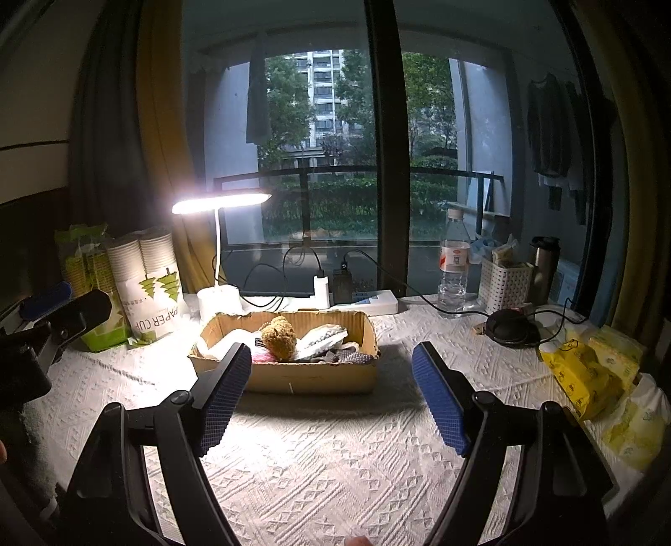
Point to the brown plush toy, then give the depth in centimetres.
Answer:
(278, 337), 33.5 centimetres
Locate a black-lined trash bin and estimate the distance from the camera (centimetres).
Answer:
This photo doesn't show any black-lined trash bin.
Find a shallow cardboard box and give the pixel.
Answer:
(310, 378)
Give the pixel coordinates of a lit white desk lamp.
Answer:
(220, 202)
Find a patterned white cloth and give the pixel.
Answer:
(321, 339)
